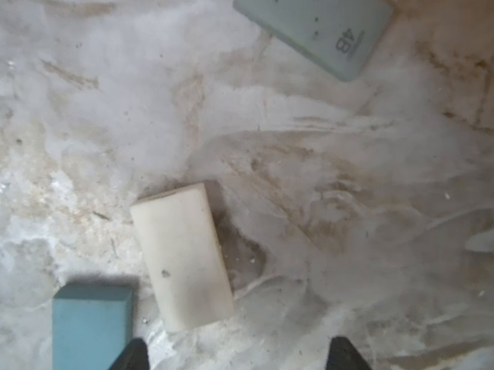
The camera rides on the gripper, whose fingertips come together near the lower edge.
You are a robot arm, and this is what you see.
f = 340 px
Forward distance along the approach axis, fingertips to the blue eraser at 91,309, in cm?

1.8 centimetres

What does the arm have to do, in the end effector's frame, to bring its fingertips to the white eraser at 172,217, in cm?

2.3 centimetres to the left; 2.5 centimetres up; 2.8 centimetres forward

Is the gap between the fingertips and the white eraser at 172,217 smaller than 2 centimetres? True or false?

false

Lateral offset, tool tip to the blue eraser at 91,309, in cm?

5.0 centimetres to the left

